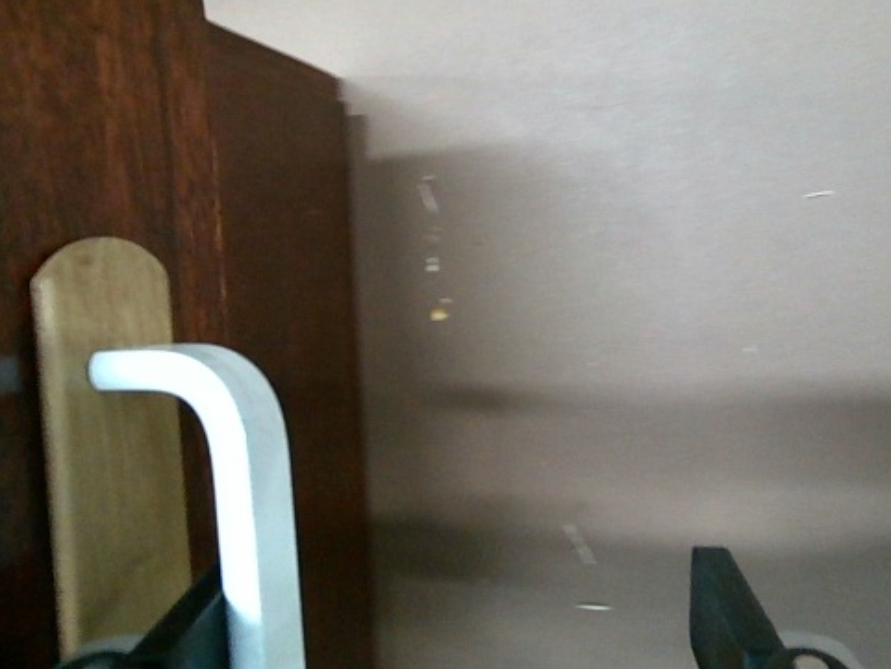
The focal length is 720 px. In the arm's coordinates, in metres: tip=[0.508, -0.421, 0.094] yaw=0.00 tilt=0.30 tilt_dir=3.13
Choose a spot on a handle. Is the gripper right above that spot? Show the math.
Handle: at (213, 378)
Where the gripper would land: (579, 443)
Gap right in the image ≈ -0.032 m
Gap up in the image ≈ 0.051 m
Image right, in the arm's axes = (cos(yaw), sin(yaw)) = (cos(0.00), sin(0.00)) = (1.000, 0.000)
Image up, in the arm's axes = (-sin(yaw), cos(yaw)) = (0.000, 1.000)
Move = gap right * image right + gap up * image up = -0.032 * (1.000, 0.000) + 0.051 * (0.000, 1.000) = (-0.032, 0.051) m
Goal = tip + move = (0.508, -0.421) + (-0.032, 0.051) = (0.476, -0.370) m
Length of the move = sqrt((-0.032)^2 + 0.051^2) = 0.060 m
Lined up (within 0.02 m)? 0.060 >= 0.02, so no
